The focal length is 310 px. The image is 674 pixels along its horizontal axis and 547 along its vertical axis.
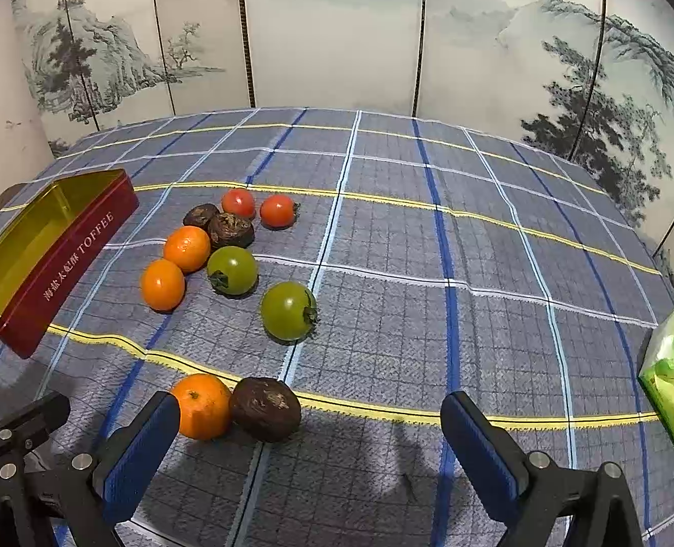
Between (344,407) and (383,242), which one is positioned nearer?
(344,407)

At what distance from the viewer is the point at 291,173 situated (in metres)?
0.355

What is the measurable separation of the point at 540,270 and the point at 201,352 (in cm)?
30.5

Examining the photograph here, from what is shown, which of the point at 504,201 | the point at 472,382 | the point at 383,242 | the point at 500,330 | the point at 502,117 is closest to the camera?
the point at 472,382

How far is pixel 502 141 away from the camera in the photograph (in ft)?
1.699

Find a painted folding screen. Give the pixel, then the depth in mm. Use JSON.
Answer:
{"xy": [338, 37], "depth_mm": 683}

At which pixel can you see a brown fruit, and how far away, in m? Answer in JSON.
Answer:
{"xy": [265, 408], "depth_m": 0.140}

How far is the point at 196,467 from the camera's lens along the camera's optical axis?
0.441ft

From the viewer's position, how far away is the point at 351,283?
0.234 m

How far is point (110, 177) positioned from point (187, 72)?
918mm

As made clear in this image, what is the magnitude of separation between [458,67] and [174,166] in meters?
0.765

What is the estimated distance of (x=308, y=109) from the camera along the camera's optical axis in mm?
556

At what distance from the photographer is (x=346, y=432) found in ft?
0.515

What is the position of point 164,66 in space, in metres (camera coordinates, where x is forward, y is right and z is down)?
(0.900, -0.659, -0.865)

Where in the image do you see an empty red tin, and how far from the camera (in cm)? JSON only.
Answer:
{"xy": [75, 259], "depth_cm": 22.2}

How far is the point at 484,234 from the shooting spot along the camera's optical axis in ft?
0.945

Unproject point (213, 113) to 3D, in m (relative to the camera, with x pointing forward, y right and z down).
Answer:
(0.568, -0.256, -0.354)

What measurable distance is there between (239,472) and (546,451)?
191 mm

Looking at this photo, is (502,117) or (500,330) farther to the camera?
(502,117)

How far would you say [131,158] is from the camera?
16.85 inches
